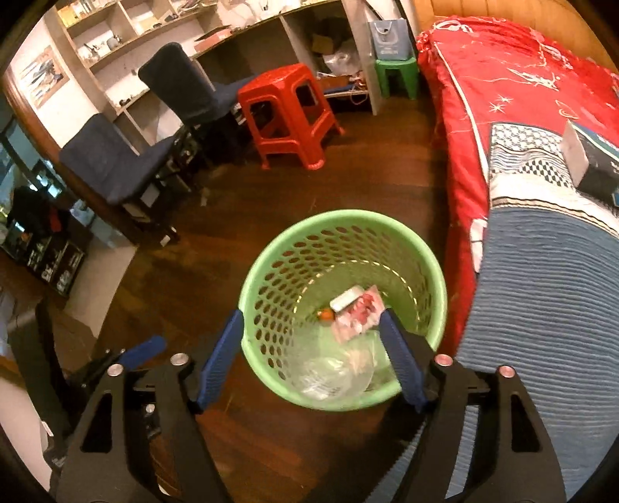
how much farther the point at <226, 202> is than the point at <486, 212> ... 96.5 centimetres.
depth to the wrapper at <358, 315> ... 46.7 centimetres.
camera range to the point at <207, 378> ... 6.5 centimetres.
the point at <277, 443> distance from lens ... 52.0 centimetres.
